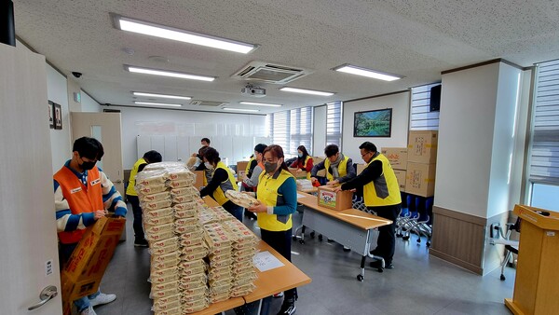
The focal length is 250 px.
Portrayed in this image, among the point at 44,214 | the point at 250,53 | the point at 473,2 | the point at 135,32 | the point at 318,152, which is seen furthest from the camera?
the point at 318,152

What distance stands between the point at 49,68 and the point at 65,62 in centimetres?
20

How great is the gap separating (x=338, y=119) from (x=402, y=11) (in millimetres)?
4923

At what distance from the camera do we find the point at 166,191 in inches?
50.4

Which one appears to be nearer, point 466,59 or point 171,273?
point 171,273

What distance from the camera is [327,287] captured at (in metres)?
2.95

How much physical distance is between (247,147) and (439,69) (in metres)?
6.80

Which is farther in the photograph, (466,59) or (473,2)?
(466,59)

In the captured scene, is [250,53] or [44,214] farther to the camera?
[250,53]

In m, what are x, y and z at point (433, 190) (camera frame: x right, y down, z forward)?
(2.58, 0.55, 4.12)

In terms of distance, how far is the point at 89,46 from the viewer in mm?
2637

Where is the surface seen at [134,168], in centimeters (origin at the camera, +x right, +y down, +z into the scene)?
(-220, 16, 374)

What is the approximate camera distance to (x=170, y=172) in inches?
51.3

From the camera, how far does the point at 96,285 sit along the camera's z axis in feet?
6.16

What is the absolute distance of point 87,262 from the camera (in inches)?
66.1

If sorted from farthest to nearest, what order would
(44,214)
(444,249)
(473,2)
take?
(444,249), (473,2), (44,214)

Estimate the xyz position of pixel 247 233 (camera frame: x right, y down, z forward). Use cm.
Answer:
(-20, 47, 154)

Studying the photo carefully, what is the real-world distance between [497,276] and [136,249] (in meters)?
5.22

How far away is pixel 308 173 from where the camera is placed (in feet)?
20.1

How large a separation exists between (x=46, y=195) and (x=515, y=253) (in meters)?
4.58

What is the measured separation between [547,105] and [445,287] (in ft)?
9.14

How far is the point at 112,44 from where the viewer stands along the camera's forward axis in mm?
2586

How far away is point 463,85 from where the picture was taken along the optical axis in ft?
11.1
